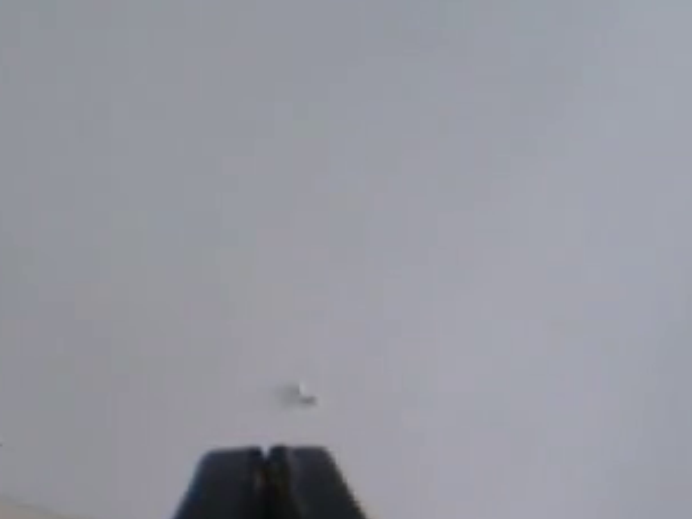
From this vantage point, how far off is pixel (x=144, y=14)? 62.5 cm
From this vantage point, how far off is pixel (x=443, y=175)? 67.2 cm
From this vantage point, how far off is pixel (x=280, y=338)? 68.1 cm
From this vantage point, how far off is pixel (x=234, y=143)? 64.9 cm
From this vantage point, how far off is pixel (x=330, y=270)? 67.5 cm
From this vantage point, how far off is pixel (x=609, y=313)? 71.1 cm
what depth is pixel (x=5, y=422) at 67.0 cm
